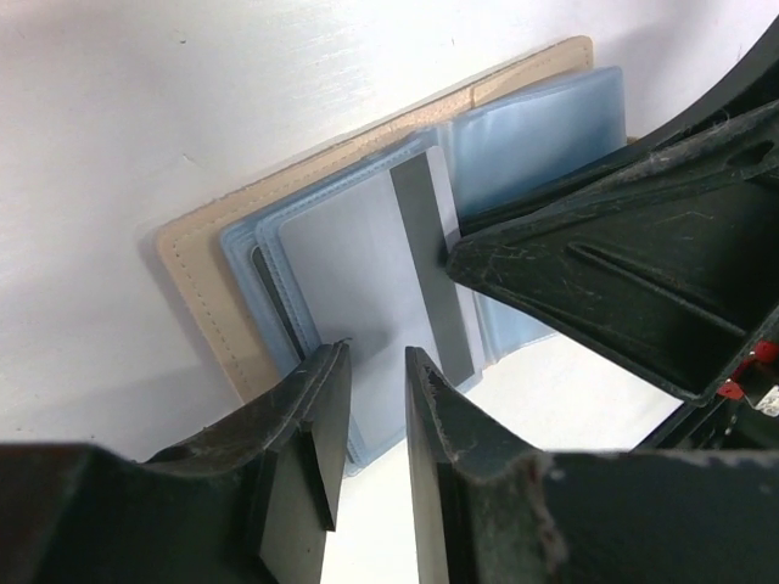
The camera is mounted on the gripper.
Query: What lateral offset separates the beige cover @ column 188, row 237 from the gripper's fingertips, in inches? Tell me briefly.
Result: 1.8 inches to the left, more or less.
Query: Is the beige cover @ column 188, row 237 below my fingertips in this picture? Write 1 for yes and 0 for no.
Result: 0.
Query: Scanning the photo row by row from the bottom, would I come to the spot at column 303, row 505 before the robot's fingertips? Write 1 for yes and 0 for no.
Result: 1.
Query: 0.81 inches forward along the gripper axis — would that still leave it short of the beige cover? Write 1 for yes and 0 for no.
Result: 0
